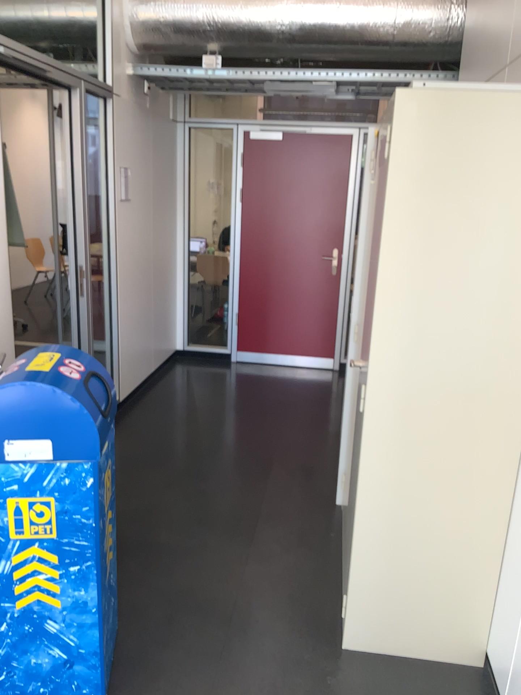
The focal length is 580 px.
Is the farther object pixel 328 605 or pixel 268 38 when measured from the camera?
pixel 268 38

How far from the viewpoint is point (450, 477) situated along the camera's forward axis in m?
1.93

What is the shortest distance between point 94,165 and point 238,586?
8.93 ft

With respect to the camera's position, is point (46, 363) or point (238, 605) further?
point (238, 605)

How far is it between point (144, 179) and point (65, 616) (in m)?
3.45

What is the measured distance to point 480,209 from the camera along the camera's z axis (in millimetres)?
1707

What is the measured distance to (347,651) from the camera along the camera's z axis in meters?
2.12

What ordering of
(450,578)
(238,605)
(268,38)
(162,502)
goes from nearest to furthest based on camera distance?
1. (450,578)
2. (238,605)
3. (162,502)
4. (268,38)

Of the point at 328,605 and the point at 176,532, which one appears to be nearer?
the point at 328,605

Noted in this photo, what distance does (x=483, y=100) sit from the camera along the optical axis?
5.36ft

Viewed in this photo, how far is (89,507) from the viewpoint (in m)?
1.67

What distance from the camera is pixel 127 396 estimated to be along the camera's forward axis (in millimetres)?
4449

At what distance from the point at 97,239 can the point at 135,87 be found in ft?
3.95

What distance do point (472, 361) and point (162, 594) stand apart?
1.52 metres

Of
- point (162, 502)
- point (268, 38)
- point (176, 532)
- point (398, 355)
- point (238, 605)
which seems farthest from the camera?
point (268, 38)

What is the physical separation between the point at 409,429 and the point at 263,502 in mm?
1390

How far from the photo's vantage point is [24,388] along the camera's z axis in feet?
5.14

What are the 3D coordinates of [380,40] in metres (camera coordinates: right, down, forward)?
(0.75, -1.92, 3.69)

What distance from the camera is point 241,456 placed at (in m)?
3.62

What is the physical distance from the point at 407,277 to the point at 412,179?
0.94ft

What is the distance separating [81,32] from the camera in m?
3.82

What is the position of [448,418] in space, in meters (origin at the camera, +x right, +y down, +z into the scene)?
(0.60, 0.23, 1.88)

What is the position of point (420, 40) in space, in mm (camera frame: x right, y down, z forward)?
(986, -1888, 3627)
